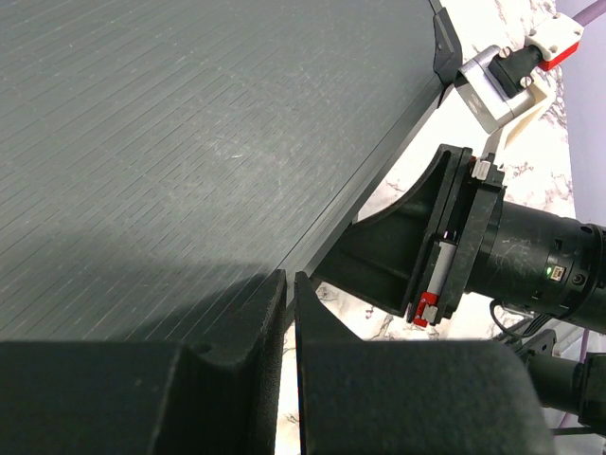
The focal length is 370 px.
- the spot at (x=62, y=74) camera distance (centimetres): 10.9
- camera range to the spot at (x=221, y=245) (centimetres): 13.8
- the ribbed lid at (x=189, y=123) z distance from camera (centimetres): 13.2
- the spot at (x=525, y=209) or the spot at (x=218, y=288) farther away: spot at (x=525, y=209)
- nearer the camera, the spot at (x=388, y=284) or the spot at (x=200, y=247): spot at (x=200, y=247)
